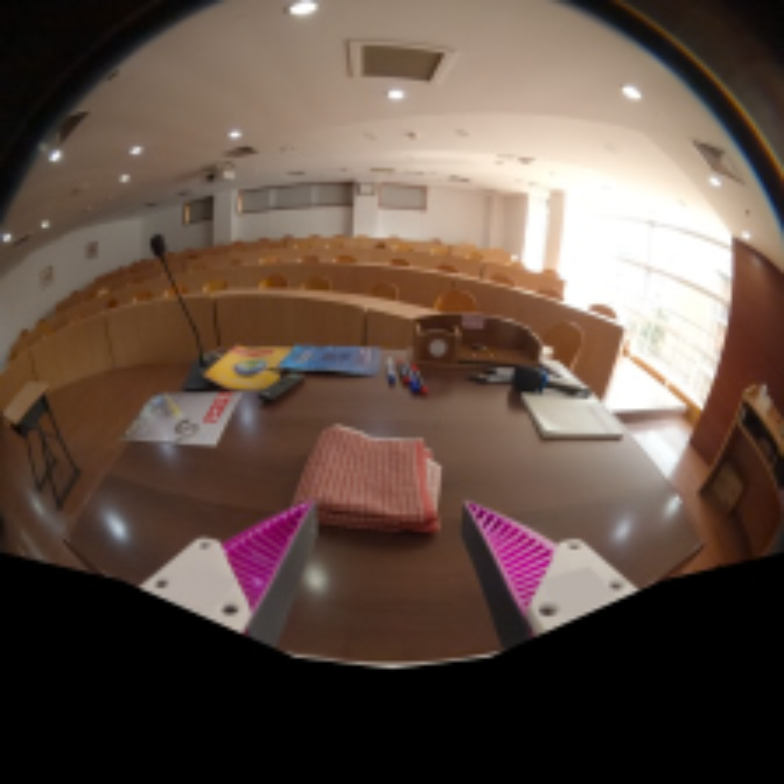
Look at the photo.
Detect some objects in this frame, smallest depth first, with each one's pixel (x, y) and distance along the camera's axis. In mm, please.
red checkered cloth: [358, 481]; 436 mm
white notebook: [554, 414]; 675 mm
black microphone: [194, 383]; 683 mm
black remote control: [281, 386]; 699 mm
black microphone: [526, 379]; 777 mm
yellow booklet: [250, 369]; 796 mm
blue booklet: [302, 358]; 870 mm
wooden desk organizer: [498, 341]; 973 mm
wooden chair: [565, 341]; 2111 mm
wooden chair: [456, 299]; 2794 mm

